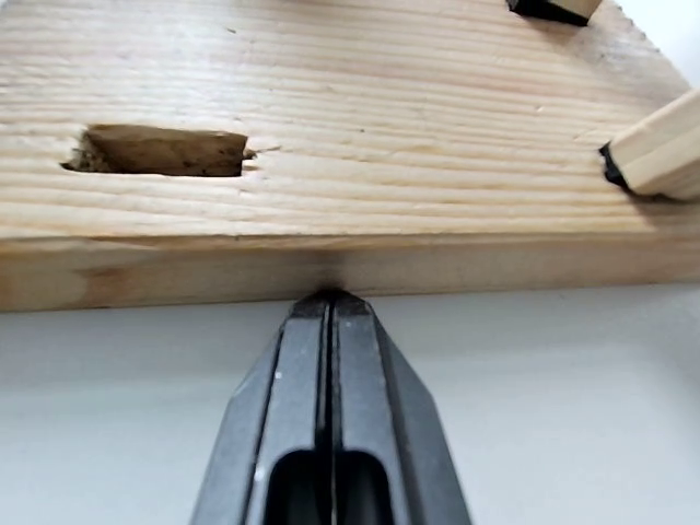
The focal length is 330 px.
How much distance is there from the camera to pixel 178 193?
0.075 m

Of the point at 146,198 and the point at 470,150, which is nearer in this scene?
the point at 146,198

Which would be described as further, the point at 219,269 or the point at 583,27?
the point at 583,27

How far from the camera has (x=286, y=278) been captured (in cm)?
8.5

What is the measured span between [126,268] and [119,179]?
0.065ft

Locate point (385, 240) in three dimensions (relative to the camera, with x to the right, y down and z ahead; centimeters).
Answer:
(1.1, -1.0, 8.0)

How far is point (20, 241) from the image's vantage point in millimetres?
66

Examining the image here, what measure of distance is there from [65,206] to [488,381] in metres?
0.111

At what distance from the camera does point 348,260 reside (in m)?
0.083

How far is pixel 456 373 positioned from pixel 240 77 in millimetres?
105

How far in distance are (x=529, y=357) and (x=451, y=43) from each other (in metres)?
0.115

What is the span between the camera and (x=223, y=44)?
101mm

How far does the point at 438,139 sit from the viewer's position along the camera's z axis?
9.8 centimetres

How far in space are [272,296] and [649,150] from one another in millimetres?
113

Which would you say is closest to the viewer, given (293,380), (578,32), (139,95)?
(293,380)

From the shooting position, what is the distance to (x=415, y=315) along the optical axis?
101 millimetres

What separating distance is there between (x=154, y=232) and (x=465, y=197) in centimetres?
7.5

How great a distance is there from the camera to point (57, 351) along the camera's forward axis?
0.082 meters

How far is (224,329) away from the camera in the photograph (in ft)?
0.294

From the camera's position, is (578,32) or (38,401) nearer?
(38,401)

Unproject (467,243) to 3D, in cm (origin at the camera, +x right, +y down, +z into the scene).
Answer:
(3.2, -1.0, 8.4)

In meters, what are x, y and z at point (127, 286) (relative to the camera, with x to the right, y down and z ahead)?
(-0.050, 0.001, 0.078)

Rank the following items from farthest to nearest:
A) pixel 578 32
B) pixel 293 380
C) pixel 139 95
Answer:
pixel 578 32 → pixel 139 95 → pixel 293 380
